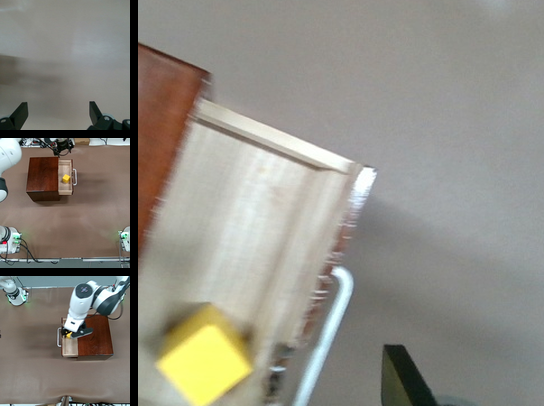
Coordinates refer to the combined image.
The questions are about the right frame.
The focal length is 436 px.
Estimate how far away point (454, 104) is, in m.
0.505
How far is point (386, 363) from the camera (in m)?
0.142
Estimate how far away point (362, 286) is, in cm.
50.9
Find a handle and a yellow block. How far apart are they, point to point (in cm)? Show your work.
Handle: pixel (313, 368), depth ~ 35.9 cm
Yellow block: pixel (206, 355), depth ~ 32.8 cm
Gap across the image ~ 8.6 cm
Depth gap = 35.9 - 32.8 = 3.1 cm
Straight-line distance = sqrt(gap across the image**2 + depth gap**2) = sqrt(8.6**2 + 3.1**2) = 9.1 cm
